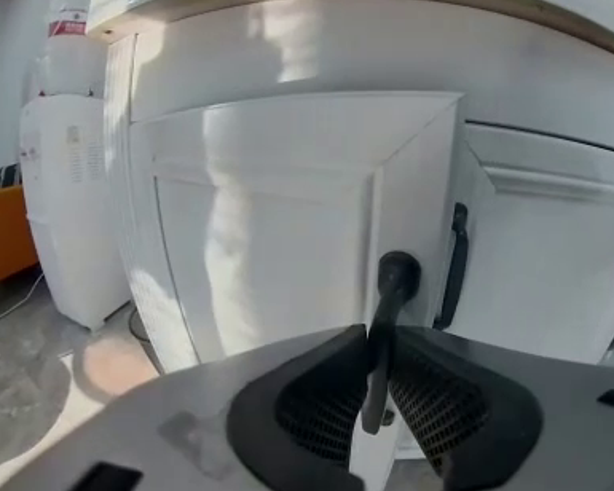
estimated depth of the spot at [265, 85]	0.164 metres.
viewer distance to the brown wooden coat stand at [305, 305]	Brown wooden coat stand not found.
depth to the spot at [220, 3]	0.141 metres.
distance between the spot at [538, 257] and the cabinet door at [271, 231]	0.239 metres.
